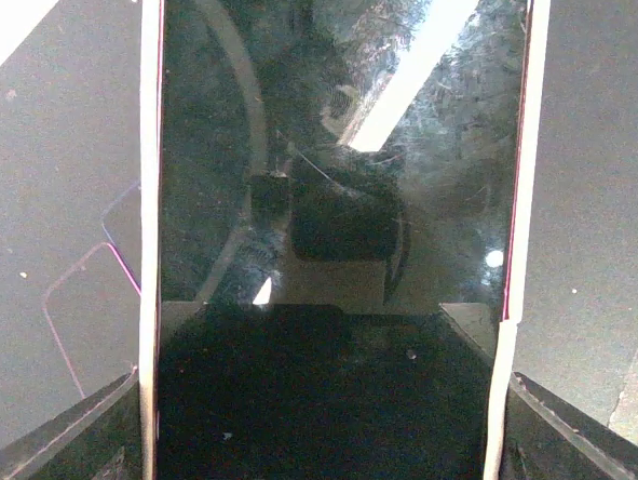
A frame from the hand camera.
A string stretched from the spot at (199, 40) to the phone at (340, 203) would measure 0.04 m.
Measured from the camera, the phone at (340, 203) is 0.09 m away.
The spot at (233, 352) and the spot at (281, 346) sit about 0.01 m from each other.
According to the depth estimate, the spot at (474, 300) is 0.09 m from the camera.
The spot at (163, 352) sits 0.09 m from the camera.
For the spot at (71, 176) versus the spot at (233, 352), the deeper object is the spot at (71, 176).
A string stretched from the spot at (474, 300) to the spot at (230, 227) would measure 0.05 m.
